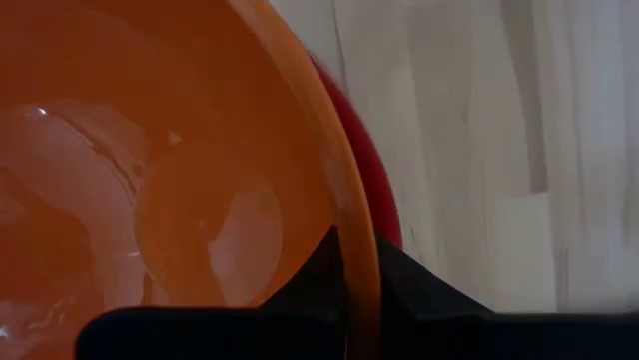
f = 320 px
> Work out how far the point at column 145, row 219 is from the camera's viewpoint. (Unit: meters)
0.143 meters.
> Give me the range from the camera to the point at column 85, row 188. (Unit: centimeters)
14.1 centimeters.
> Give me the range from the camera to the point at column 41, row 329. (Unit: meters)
0.137 meters.
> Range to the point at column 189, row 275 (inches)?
5.6 inches.
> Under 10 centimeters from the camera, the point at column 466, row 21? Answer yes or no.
No.
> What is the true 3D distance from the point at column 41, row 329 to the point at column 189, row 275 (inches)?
2.6 inches.
